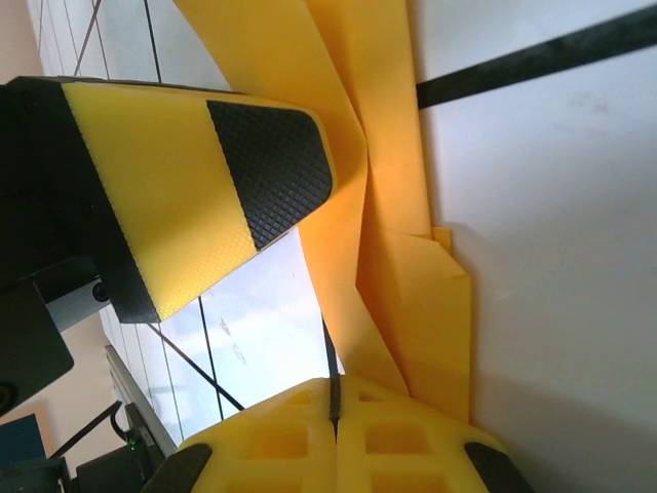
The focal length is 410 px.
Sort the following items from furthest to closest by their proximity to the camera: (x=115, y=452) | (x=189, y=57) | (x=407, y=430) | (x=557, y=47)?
(x=115, y=452), (x=189, y=57), (x=407, y=430), (x=557, y=47)

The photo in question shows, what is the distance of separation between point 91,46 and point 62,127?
0.839 ft

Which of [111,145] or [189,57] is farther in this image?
[189,57]

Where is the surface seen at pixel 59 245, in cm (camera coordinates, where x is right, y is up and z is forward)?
(-5.0, 0.1, 7.4)

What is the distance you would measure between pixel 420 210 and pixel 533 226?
19mm

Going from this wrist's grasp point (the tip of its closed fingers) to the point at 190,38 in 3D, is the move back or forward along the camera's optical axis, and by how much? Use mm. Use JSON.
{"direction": "forward", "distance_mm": 42}

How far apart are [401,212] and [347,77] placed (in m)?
0.03

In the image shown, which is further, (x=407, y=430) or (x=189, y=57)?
(x=189, y=57)

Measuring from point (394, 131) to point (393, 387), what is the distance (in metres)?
0.05

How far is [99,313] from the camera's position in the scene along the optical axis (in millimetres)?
638

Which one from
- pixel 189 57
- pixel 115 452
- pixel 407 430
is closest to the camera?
pixel 407 430

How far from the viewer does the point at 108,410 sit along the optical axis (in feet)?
1.44

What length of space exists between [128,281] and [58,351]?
0.04 meters

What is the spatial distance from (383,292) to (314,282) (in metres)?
0.02

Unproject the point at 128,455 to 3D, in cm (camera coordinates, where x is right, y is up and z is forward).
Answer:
(-19.7, -20.2, 39.7)

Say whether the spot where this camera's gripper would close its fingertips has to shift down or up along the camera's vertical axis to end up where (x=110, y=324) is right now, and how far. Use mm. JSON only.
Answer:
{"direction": "down", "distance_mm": 61}

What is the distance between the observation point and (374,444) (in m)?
0.07

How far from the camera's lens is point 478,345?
0.219 feet

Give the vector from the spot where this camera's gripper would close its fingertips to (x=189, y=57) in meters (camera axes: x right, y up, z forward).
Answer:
(-0.050, 0.101, 0.045)

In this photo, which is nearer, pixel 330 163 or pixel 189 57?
pixel 330 163

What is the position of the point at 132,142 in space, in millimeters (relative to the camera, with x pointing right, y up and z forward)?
(-32, 18, 65)

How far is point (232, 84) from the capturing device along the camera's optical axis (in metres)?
0.10

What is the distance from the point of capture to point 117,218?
2.68 inches

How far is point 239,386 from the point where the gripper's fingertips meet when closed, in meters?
0.08

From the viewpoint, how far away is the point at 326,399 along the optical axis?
0.08 metres

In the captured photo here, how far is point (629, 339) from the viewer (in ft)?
0.16

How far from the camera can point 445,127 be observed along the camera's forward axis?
0.208ft
